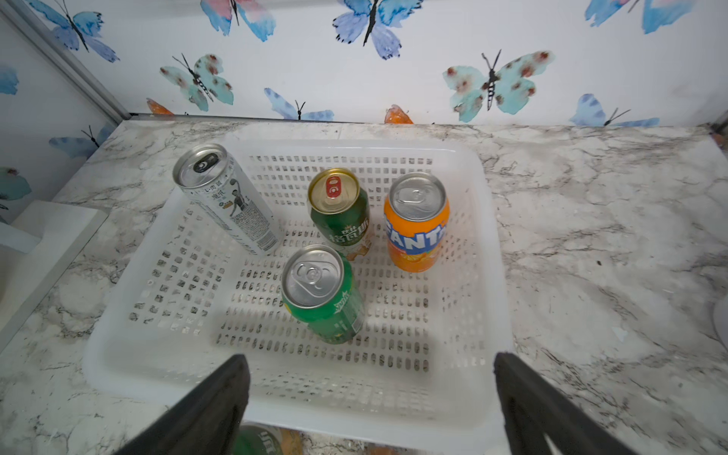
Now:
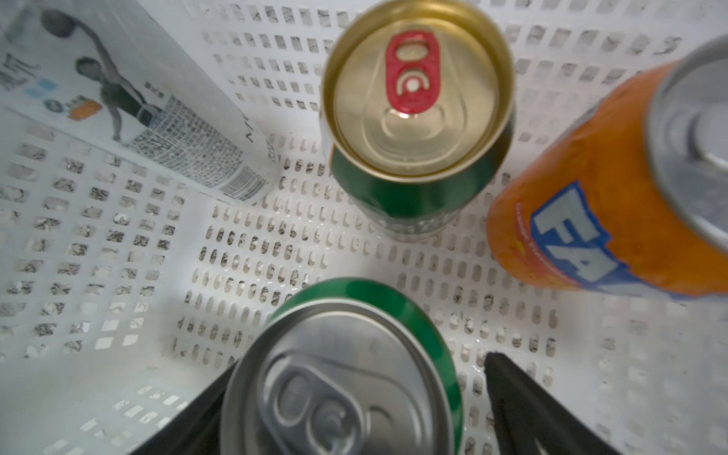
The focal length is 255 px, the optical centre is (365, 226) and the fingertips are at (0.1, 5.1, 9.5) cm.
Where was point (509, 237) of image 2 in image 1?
[391, 246]
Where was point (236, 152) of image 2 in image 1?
[267, 223]
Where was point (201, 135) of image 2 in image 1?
[256, 214]
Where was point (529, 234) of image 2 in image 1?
[389, 238]
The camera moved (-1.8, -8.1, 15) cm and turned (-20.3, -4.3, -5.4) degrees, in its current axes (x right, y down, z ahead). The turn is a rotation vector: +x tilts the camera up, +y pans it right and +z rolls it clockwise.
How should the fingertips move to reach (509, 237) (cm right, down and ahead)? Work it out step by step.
Same point in image 1: (391, 246)
Lens distortion: small
Without the rotation = (391, 246) rotated by (20.3, 4.3, 5.4) degrees = (414, 157)
Parallax in x = 414 - 509 = -95 px
Pixels from centre = 414 - 365 = 49 px
Depth = (focal length · move right - pixels from centre · move ahead) / parallax = (255 · (-1.8) - 49 · 15) / (-95) = (-459 - 735) / (-95) = -1194 / (-95) = 12.6 cm
Right of the camera = (x - centre x) · depth / focal length = (509 - 365) · 12.6 / 255 = 7.1 cm
Down from the camera = (y - centre y) · depth / focal length = (237 - 226) · 12.6 / 255 = 0.5 cm
From the fingertips = (right, down, depth) - fingertips = (7.1, 0.5, 12.6) - (0.1, 5.1, 9.5) = (7.0, -4.6, 3.1) cm
Would the fingertips close on that exact spot? no
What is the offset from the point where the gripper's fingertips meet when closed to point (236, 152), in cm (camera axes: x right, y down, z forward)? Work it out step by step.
Same point in image 1: (267, 223)
Lens distortion: small
Without the rotation = (267, 223) rotated by (20.3, 4.3, 5.4) degrees = (287, 121)
Parallax in x = 287 - 236 = 51 px
Pixels from centre = 287 - 365 = -78 px
Depth = (focal length · move right - pixels from centre · move ahead) / parallax = (255 · (-1.8) - (-78) · 15) / 51 = (-459 - (-1170)) / 51 = 711 / 51 = 13.9 cm
Right of the camera ≈ -7.0 cm
Down from the camera ≈ -3.8 cm
From the fingertips = (right, down, depth) - fingertips = (-7.0, -3.8, 13.9) - (0.1, 5.1, 9.5) = (-7.1, -8.9, 4.4) cm
Would the fingertips close on that exact spot? no
